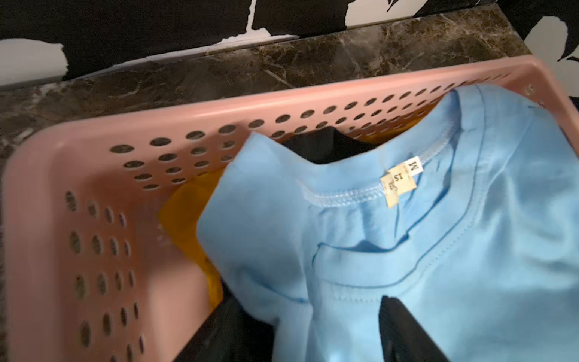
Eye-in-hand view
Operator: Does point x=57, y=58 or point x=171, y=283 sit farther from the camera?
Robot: Point x=57, y=58
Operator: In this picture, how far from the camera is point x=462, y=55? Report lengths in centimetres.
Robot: 29.3 cm
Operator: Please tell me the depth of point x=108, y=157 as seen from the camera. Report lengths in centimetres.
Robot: 11.2 cm
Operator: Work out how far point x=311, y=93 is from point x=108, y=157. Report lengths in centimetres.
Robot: 9.4 cm
